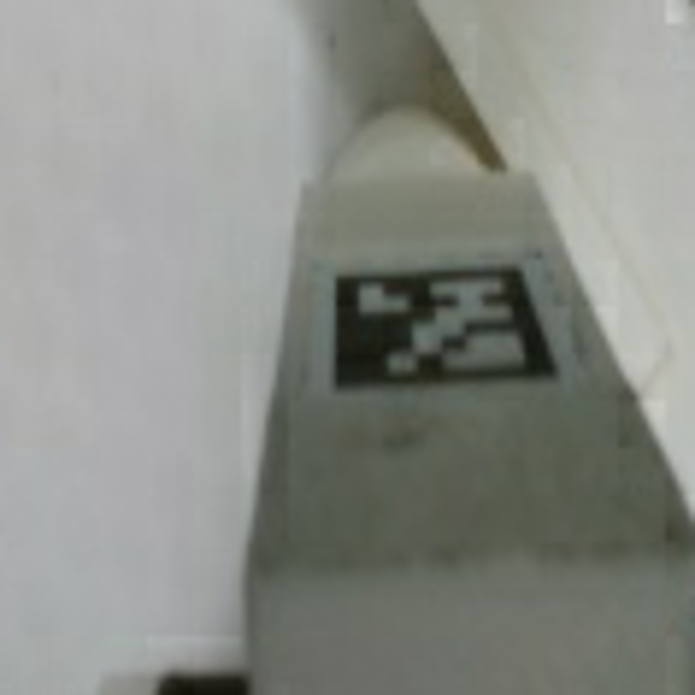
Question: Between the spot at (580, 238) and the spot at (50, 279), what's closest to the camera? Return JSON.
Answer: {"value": "spot at (580, 238)"}

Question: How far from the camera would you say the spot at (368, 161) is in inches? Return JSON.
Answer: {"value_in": 5.4}

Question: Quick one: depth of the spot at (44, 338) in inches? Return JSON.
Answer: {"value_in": 6.1}

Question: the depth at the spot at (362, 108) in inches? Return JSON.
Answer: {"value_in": 5.8}

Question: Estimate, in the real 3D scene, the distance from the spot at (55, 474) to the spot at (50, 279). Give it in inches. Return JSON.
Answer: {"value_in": 0.7}

